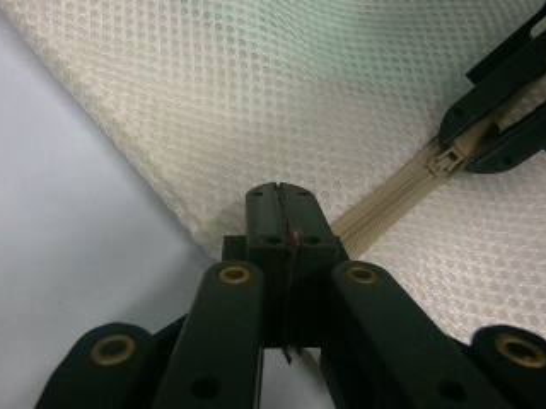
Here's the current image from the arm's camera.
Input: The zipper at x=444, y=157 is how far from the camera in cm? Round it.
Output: I'd estimate 14 cm.
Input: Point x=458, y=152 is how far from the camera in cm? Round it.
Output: I'd estimate 14 cm.
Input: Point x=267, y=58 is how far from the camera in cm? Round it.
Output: I'd estimate 14 cm.
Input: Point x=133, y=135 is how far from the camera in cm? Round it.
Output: I'd estimate 12 cm.
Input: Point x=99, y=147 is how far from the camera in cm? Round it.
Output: I'd estimate 12 cm.
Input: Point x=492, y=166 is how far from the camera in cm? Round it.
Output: I'd estimate 13 cm.
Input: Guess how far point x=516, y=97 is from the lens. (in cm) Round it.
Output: Depth: 13 cm.
